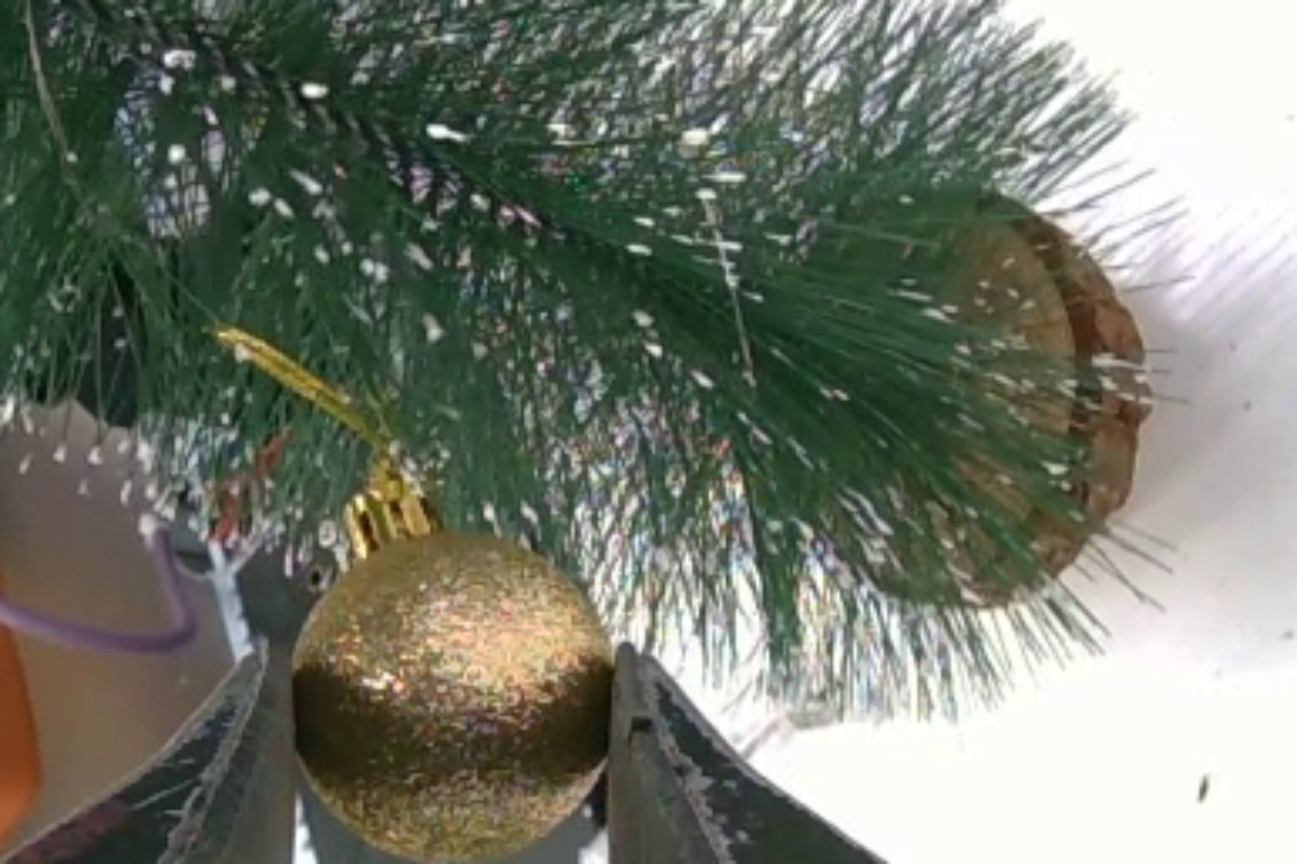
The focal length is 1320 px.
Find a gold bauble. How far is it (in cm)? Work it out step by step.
Location: (451, 711)
Opposite edges: (453, 532), (453, 862)
Apparent span = 862 - 532 = 330 px
Actual span ≈ 3.6 cm
Distance from the camera = focal length · actual span / apparent span = 1320 · 3.6 / 330 = 14.4 cm
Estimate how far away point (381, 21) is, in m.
0.163
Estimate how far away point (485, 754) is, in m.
0.138
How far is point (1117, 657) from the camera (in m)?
0.274
